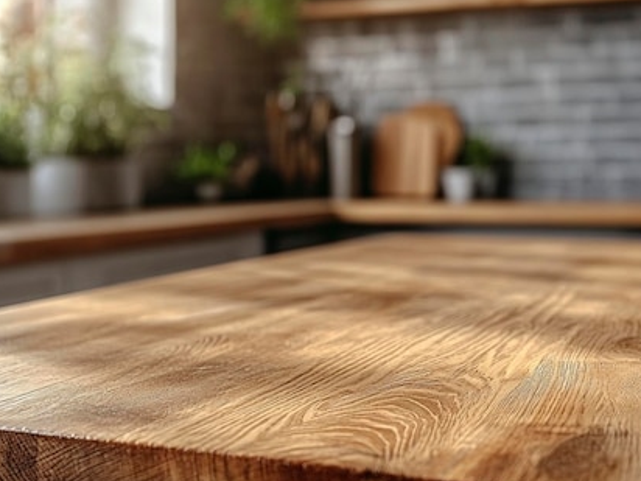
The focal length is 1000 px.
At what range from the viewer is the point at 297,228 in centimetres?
344

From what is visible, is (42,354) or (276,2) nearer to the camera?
(42,354)

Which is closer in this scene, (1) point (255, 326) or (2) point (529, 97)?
(1) point (255, 326)

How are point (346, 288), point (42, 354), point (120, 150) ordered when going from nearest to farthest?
point (42, 354) < point (346, 288) < point (120, 150)

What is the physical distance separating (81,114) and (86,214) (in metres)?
0.34

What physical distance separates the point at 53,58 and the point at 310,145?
1287mm

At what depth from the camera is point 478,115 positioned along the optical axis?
415 centimetres

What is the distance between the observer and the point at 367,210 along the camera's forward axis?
356 centimetres

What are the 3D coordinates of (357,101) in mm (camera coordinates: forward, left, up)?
(4368, -161, 608)

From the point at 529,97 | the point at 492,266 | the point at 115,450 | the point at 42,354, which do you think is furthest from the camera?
the point at 529,97

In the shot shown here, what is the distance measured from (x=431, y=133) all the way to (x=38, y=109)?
1.64 m

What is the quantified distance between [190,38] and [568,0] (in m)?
1.48

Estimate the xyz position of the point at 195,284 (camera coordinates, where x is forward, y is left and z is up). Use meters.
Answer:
(1.48, 0.19, -0.06)

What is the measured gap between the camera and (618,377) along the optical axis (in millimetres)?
835

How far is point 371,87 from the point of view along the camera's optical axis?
4.34 metres

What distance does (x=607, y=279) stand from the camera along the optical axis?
1525 millimetres

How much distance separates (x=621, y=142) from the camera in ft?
12.9

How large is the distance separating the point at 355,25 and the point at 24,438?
3.82 meters

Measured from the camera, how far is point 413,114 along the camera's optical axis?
13.8 feet

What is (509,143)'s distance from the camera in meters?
4.11

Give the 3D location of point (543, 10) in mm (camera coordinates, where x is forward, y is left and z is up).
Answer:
(4020, -906, 935)

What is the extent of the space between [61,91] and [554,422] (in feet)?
9.22

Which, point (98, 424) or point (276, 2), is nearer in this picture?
point (98, 424)
